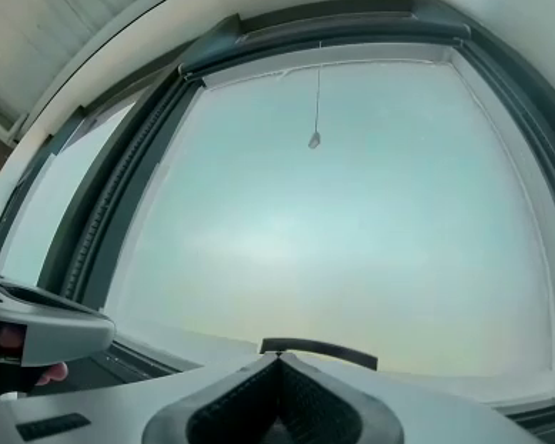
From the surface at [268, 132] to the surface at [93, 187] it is 15.7 inches.
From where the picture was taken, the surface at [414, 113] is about 14.6 inches away.
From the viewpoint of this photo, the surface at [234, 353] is 9.7 inches away.
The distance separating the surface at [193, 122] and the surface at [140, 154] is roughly 7.5 inches.
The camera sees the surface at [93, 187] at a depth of 15.1 inches.
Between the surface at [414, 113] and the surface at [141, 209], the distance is 24.2 inches.
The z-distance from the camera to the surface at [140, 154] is 18.3 inches.
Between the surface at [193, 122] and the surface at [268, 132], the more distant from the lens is the surface at [193, 122].
